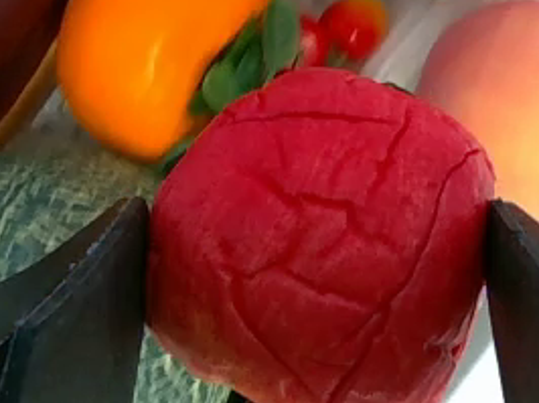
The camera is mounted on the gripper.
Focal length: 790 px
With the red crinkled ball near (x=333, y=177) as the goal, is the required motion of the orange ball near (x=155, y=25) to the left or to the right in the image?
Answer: right
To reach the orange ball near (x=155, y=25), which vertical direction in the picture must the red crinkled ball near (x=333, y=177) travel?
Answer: up
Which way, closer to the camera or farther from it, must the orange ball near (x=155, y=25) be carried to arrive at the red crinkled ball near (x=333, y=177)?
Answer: closer
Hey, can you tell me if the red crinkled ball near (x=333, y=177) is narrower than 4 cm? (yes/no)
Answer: no
